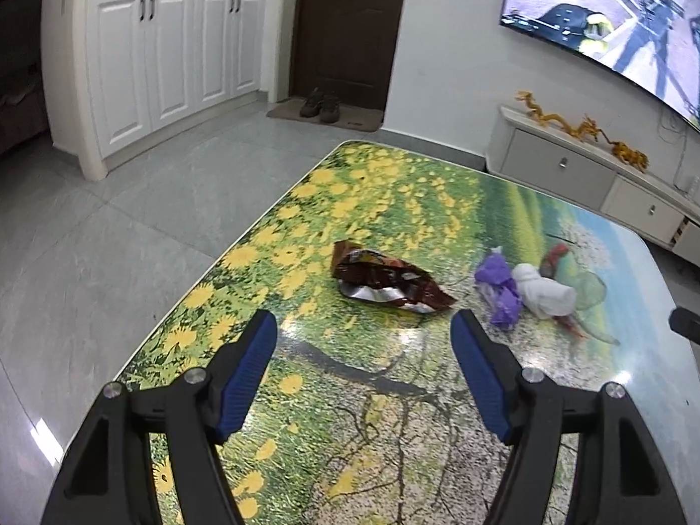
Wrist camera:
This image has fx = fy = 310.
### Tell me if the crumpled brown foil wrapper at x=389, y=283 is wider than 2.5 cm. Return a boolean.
True

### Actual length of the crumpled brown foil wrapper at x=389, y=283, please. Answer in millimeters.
102 mm.

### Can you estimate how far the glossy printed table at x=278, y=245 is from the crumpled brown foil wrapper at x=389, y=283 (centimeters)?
12 cm.

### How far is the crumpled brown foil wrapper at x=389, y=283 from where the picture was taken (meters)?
0.24 m.

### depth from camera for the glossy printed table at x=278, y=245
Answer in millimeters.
287 mm.

